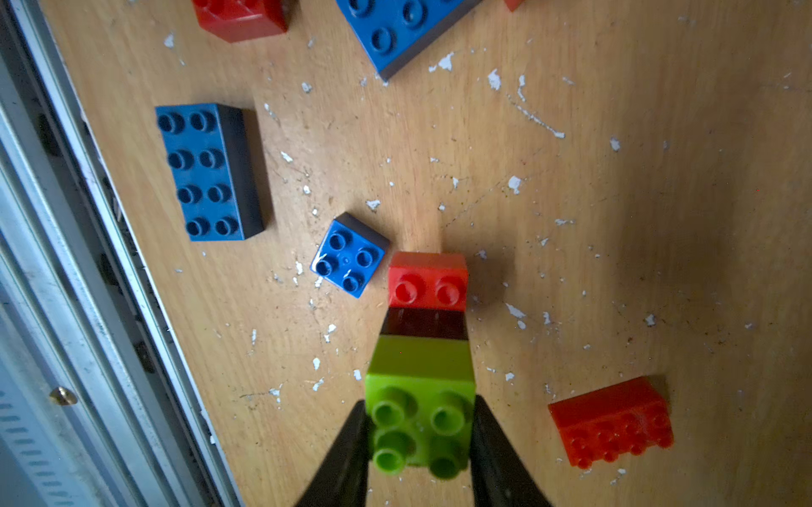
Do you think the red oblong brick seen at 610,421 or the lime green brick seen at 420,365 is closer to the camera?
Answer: The lime green brick
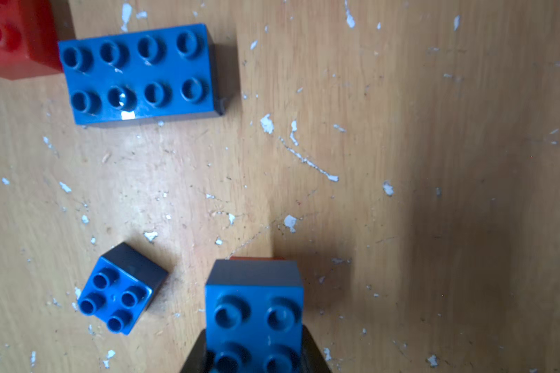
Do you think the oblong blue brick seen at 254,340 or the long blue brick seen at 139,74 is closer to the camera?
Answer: The oblong blue brick
